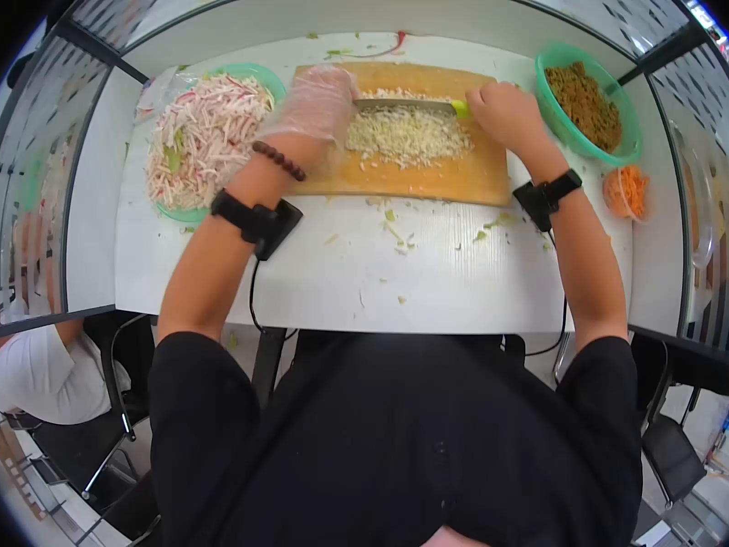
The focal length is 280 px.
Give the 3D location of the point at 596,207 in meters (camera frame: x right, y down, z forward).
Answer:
(0.391, -0.120, 0.345)

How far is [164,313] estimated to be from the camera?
0.754 feet

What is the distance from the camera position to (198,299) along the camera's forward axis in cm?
22.7

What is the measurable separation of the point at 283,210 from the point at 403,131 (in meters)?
0.178

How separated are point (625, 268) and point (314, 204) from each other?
53.9 cm

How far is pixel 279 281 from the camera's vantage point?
37.5 centimetres

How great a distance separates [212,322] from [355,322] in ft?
0.618

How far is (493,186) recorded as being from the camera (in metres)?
0.340

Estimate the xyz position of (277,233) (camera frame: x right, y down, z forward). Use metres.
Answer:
(-0.098, -0.045, 0.303)

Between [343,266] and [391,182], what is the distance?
12.6cm

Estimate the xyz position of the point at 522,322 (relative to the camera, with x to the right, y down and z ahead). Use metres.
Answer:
(0.232, 0.070, 0.361)

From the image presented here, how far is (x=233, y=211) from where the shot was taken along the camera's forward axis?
0.235 meters

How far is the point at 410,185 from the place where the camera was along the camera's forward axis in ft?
1.118

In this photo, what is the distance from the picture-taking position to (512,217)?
0.353 m

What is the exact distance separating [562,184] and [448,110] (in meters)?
0.175

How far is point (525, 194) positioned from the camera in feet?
1.039

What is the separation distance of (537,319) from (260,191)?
0.402m

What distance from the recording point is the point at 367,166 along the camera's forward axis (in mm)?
343
